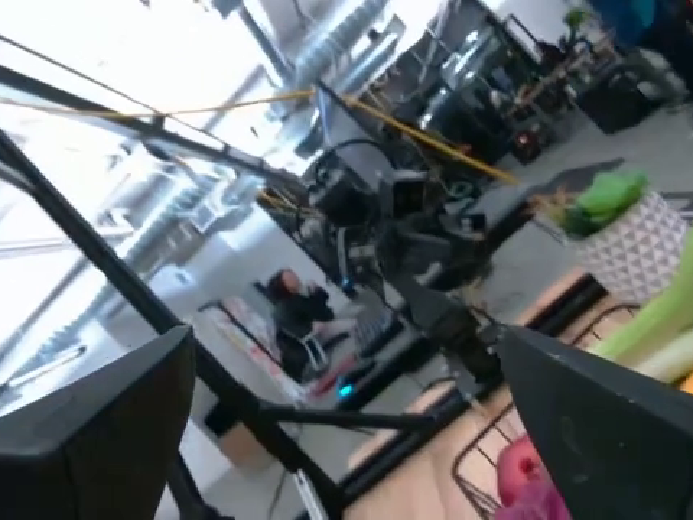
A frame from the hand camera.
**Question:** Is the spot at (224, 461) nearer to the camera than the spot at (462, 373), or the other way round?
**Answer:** Pretty sure it's the spot at (462, 373).

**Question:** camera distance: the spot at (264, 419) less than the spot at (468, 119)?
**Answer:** yes

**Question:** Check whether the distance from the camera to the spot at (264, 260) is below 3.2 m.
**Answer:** no

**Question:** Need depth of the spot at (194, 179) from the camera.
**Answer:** Roughly 5.31 m from the viewpoint.

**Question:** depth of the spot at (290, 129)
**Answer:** Approximately 5.50 m.

